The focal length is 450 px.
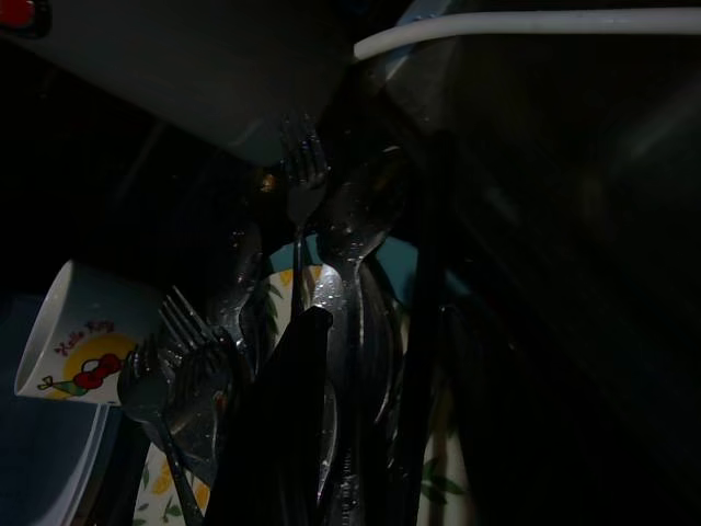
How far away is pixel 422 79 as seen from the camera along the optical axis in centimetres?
26.3

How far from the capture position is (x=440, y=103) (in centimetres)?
25.1

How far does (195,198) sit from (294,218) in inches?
8.61

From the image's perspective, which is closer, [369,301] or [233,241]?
[369,301]

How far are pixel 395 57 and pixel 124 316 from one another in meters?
0.228

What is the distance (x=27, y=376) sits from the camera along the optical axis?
25.9 centimetres

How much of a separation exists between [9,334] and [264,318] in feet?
0.838

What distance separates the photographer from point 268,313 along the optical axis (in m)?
0.185

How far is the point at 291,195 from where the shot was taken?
0.199m

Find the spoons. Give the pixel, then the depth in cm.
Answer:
(353, 237), 16.4 cm

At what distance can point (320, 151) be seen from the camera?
0.672 feet

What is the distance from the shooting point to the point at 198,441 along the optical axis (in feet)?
0.572

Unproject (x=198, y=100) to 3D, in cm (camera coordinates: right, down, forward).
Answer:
(-8.5, -8.5, 24.4)

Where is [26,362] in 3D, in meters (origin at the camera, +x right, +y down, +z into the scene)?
(-0.208, 0.067, 0.282)

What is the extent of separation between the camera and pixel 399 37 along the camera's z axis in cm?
26.0

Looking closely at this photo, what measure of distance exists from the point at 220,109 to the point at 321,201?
0.107 metres

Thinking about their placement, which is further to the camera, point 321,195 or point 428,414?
point 321,195

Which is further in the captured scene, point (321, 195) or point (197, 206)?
point (197, 206)
